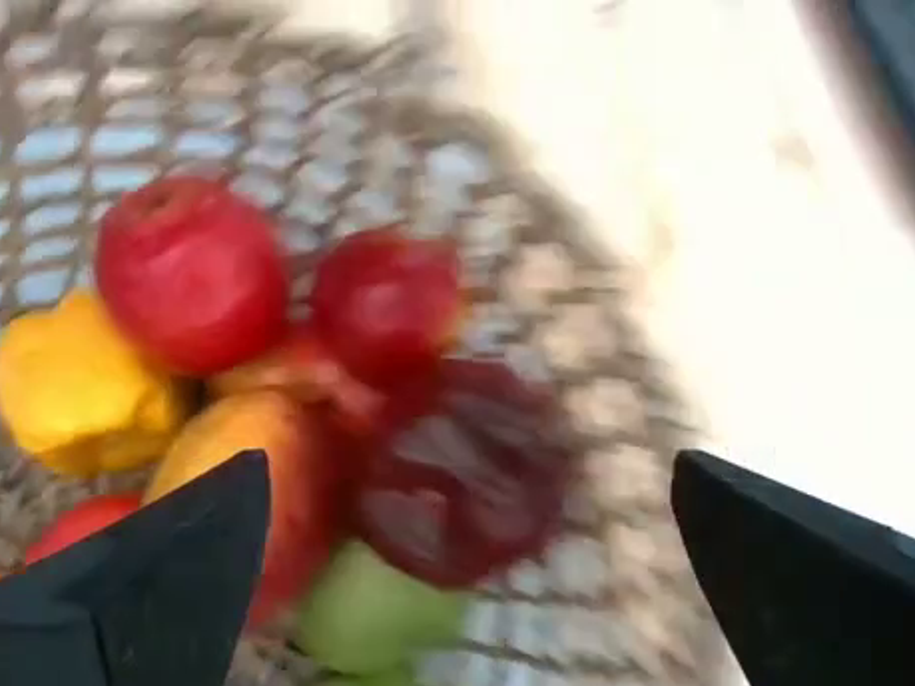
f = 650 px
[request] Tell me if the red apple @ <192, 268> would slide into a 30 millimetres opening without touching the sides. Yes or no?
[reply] No
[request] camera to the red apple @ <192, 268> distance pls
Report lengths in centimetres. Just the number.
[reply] 23
